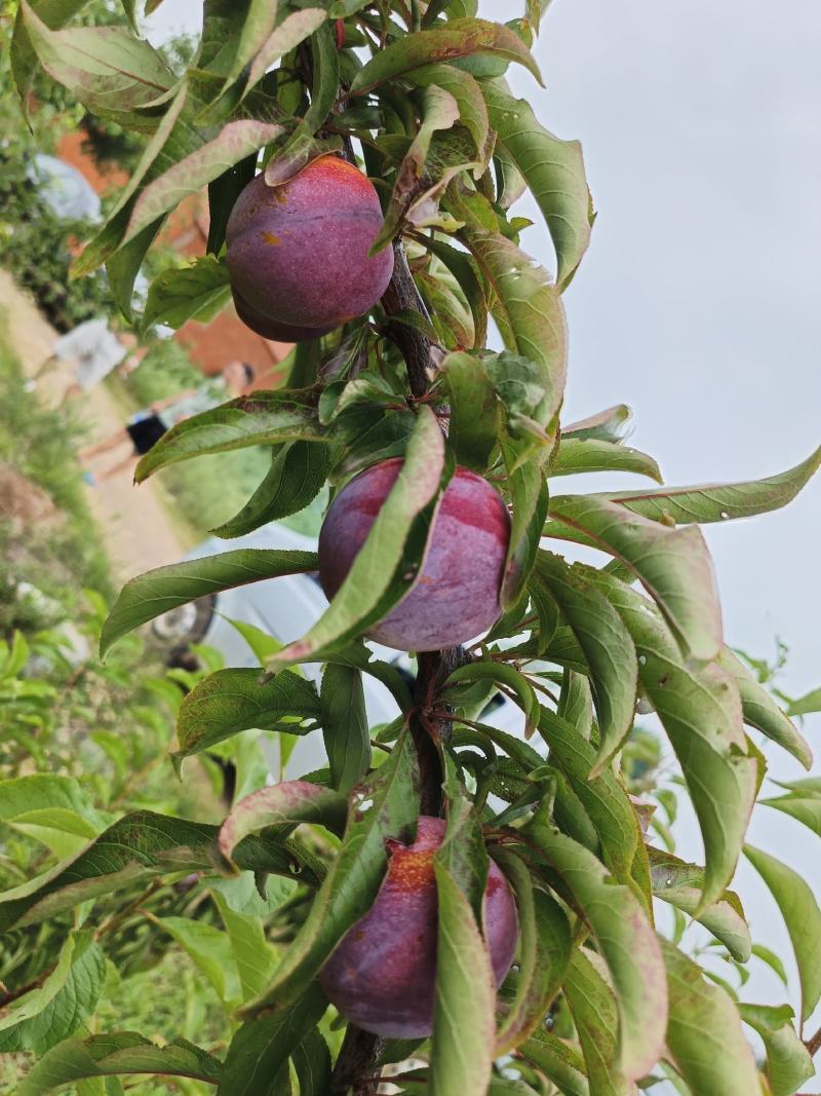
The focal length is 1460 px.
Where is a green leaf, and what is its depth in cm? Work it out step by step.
Pixel: (696, 732)
Opposite edges: (591, 568), (733, 873)
Span in the image = √((733 - 591)² + (873 - 568)²) = 336 px
Actual span ≈ 8.4 cm
Depth = focal length × actual span / span in the image = 1460 × 8.4 / 336 = 36.5 cm
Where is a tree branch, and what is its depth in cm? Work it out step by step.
Pixel: (402, 331)
Opposite edges: (394, 242), (421, 395)
Span in the image = √((421 - 394)² + (395 - 242)²) = 155 px
Actual span ≈ 4.3 cm
Depth = focal length × actual span / span in the image = 1460 × 4.3 / 155 = 40.5 cm
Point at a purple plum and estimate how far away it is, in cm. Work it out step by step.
Pixel: (408, 942)
Opposite edges: (354, 1020), (492, 861)
Span in the image = √((492 - 354)² + (1020 - 861)²) = 211 px
Actual span ≈ 5.3 cm
Depth = focal length × actual span / span in the image = 1460 × 5.3 / 211 = 36.7 cm
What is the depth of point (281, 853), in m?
0.392
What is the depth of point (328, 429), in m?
0.381
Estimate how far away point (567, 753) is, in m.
0.387
